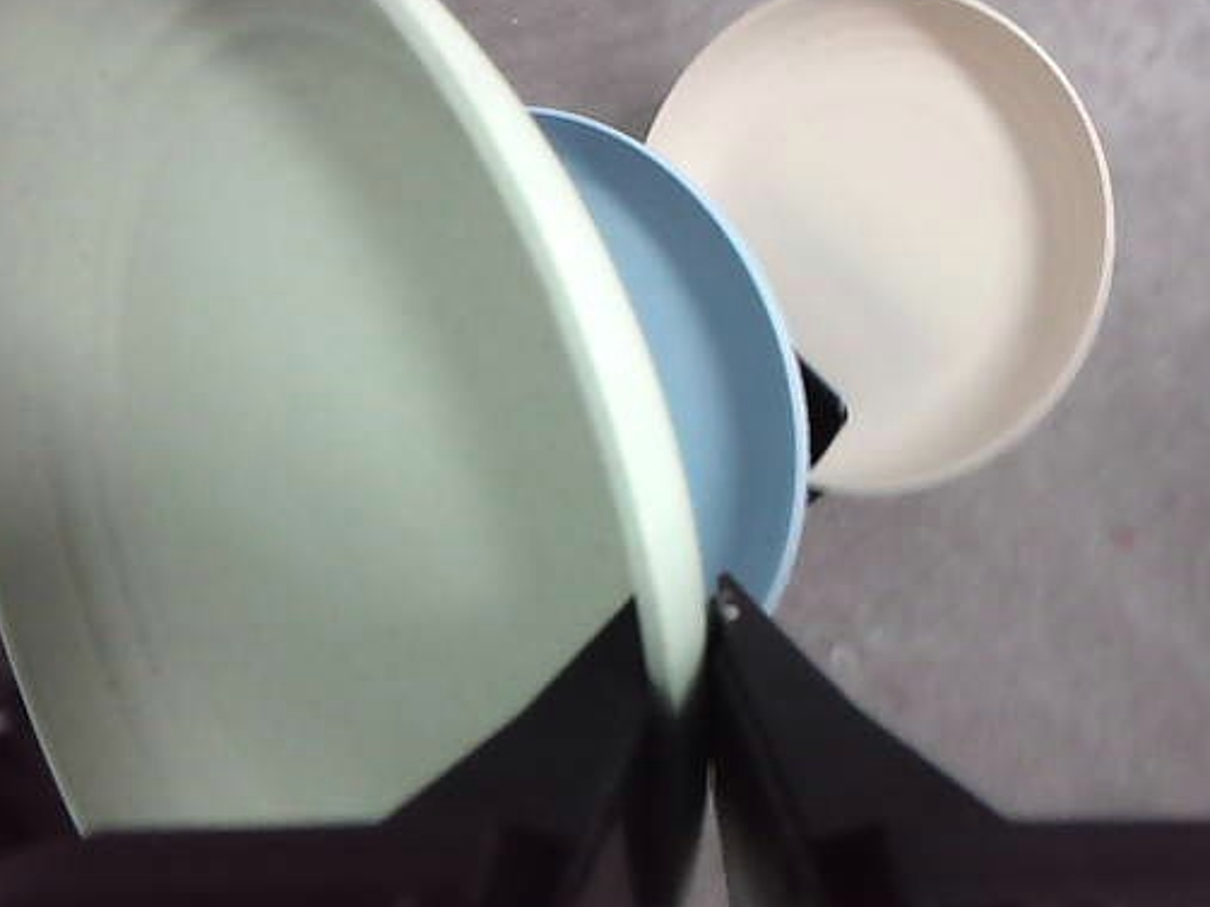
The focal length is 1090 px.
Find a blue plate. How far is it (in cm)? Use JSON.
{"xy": [710, 321], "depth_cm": 32.2}
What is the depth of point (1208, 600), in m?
0.494
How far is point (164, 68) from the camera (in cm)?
17.0
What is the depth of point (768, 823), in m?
0.085
